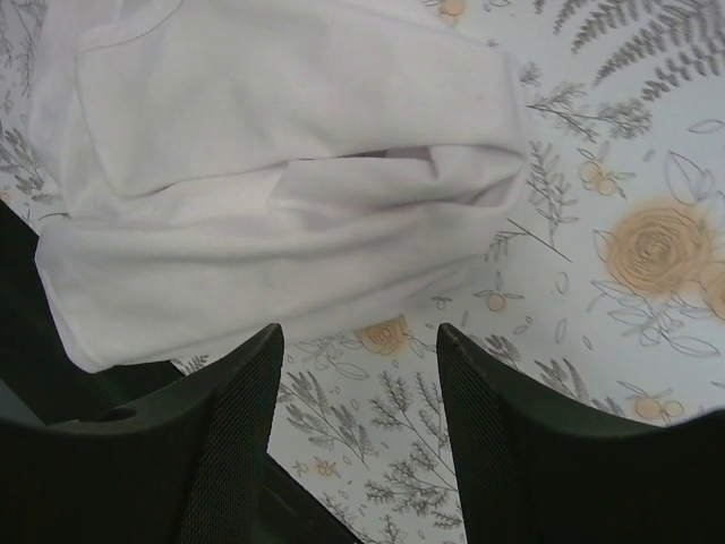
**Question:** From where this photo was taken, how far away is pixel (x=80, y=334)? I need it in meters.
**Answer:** 0.281 m

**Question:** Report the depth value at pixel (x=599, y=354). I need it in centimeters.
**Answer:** 22.0 cm

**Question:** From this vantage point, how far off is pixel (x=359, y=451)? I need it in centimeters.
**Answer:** 26.6 cm

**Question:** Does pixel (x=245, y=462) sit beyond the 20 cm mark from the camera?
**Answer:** No

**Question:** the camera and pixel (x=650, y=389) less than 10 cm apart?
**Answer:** No

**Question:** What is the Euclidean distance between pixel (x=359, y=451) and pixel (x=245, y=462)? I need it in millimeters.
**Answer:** 176 mm

